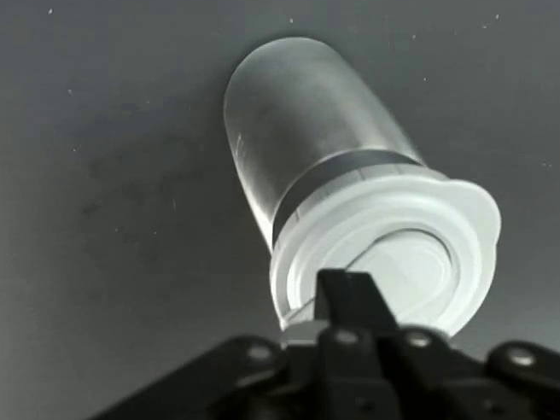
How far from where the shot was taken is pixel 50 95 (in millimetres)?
426

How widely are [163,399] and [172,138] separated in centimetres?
36.6

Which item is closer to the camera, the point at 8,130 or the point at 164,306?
the point at 8,130

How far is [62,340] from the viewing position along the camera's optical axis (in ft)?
1.70

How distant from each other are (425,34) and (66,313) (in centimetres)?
35.1

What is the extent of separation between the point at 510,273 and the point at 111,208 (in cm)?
34.2

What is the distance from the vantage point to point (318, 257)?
0.760 ft

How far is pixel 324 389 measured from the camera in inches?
4.09

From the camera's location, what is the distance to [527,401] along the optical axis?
115 millimetres

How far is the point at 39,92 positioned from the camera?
0.42 m

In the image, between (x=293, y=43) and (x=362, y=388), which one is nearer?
(x=362, y=388)

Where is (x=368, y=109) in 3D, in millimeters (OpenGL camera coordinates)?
(41, 47, -305)

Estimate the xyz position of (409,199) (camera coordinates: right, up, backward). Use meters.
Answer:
(0.045, 0.004, -0.227)

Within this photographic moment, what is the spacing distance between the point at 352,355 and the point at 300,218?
0.362 feet

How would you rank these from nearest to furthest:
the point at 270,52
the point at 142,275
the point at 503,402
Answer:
the point at 503,402, the point at 270,52, the point at 142,275

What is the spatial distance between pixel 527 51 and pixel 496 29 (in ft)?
0.10

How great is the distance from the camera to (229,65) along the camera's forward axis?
17.21 inches

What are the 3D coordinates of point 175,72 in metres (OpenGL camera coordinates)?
(-0.073, 0.095, -0.433)

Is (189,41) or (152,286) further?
(152,286)

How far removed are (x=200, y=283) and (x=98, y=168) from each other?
0.13m

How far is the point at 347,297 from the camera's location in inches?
5.93

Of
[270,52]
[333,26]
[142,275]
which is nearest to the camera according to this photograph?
[270,52]

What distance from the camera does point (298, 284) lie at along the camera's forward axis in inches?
9.36
